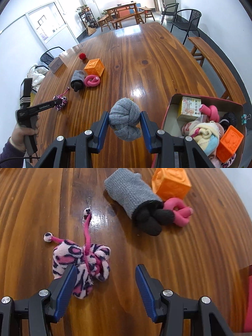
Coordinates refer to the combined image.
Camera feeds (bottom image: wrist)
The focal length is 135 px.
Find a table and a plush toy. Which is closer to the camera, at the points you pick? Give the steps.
Table: at (16, 210), depth ≈ 19.3 cm
Plush toy: at (82, 264), depth ≈ 12.5 cm
Comparison: 12.5 < 19.3
Answer: plush toy
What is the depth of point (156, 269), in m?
0.171
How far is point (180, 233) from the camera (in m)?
0.202
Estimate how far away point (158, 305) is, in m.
0.065
